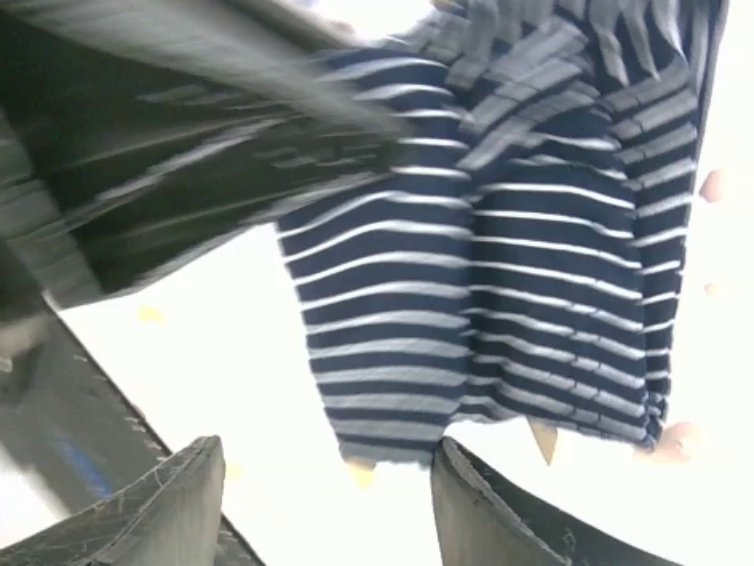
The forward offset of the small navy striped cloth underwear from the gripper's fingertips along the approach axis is 27 millimetres.
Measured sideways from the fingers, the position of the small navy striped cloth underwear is 40 millimetres to the right.
